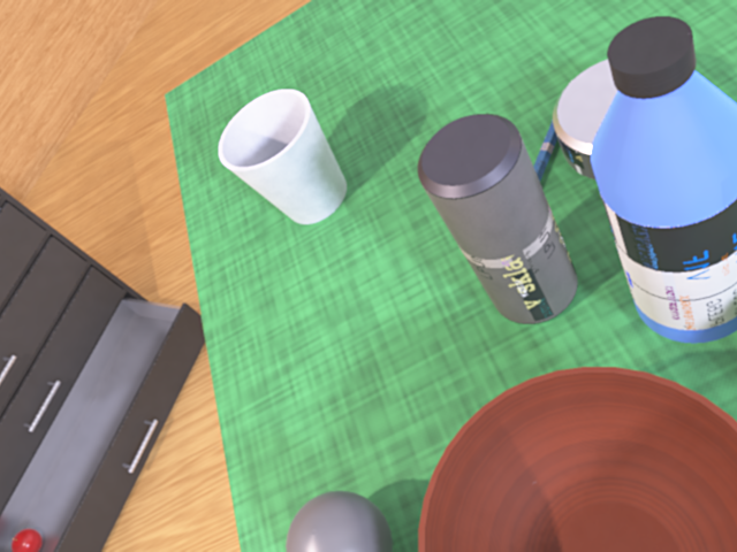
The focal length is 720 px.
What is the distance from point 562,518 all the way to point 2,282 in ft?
5.158

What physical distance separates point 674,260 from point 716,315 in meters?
0.059

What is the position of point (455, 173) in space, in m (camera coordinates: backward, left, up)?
(-0.345, -0.041, 0.049)

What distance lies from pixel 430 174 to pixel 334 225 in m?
0.214

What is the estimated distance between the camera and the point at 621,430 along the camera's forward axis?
35.6 cm

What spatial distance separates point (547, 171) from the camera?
19.50 inches

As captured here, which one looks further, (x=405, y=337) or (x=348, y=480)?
(x=405, y=337)

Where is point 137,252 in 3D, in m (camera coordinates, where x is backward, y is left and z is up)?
(-2.243, 0.720, 0.074)

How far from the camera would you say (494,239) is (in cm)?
36.5

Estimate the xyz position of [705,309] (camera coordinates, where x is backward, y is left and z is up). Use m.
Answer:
(-0.360, -0.167, -0.017)

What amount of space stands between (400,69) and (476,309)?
0.866ft

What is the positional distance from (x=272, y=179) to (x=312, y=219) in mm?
60

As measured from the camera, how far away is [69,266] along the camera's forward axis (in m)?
1.769

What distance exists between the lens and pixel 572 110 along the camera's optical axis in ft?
1.534

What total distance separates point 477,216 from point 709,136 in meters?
0.108

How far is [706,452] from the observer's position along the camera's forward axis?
0.327 metres

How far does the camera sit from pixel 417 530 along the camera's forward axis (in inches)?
15.73

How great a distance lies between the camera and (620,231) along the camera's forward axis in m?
0.336

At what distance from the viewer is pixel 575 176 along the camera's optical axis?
1.585ft
